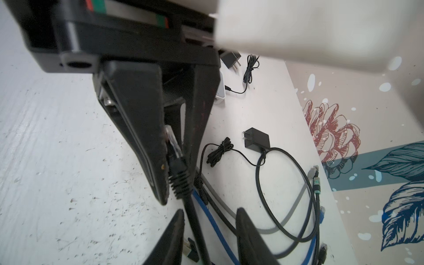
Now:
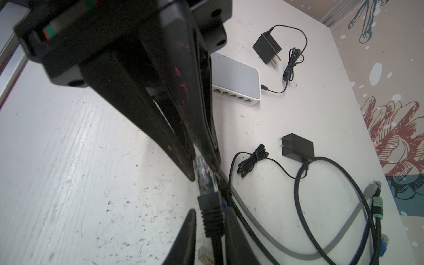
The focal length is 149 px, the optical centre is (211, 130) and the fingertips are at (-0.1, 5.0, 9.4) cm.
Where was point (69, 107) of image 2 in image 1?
[16, 97]
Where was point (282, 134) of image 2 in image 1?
[244, 129]
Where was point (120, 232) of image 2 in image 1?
[87, 230]
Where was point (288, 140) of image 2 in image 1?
[249, 133]
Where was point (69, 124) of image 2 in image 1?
[15, 116]
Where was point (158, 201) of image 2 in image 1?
[129, 195]
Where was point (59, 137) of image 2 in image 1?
[2, 130]
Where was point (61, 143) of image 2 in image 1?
[5, 138]
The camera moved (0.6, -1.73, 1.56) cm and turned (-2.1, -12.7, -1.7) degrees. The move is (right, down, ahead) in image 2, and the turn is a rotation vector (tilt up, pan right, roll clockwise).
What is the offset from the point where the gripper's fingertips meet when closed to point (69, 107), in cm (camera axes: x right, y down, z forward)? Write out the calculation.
Same point in image 1: (16, 97)
Lens distortion: small
Corrected for the turn = (16, 97) rotated by (2.1, 12.7, 1.7) degrees = (86, 95)
Parallax in x = 86 - 69 = 17 px
Pixels from centre = 86 - 211 = -125 px
Depth = (focal length * move right - pixels from centre * move ahead) / parallax = (149 * 0.6 - (-125) * 1.56) / 17 = (89.4 - (-195)) / 17 = 284.4 / 17 = 16.7 cm
Right of the camera ~ -15.9 cm
Down from the camera ~ -2.4 cm
Offset = (right, down, depth) - fingertips = (-15.9, -2.4, 16.7) - (-0.1, 5.0, 9.4) = (-15.8, -7.4, 7.3) cm
Between the fingers? no
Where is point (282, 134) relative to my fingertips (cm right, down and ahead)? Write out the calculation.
Same point in image 1: (244, 129)
Lens distortion: small
Corrected for the turn = (244, 129) rotated by (2.1, 12.7, 1.7) degrees = (281, 125)
Parallax in y = 125 - 134 = -9 px, too small to triangulate
Depth ~ 28.6 cm
Right of the camera = (x - centre x) * depth / focal length = (282 - 211) * 28.6 / 149 = 13.6 cm
Down from the camera = (y - centre y) * depth / focal length = (134 - 130) * 28.6 / 149 = 0.8 cm
Offset = (right, down, depth) - fingertips = (13.6, 0.8, 28.6) - (-0.1, 5.0, 9.4) = (13.7, -4.2, 19.2) cm
Between the fingers? no
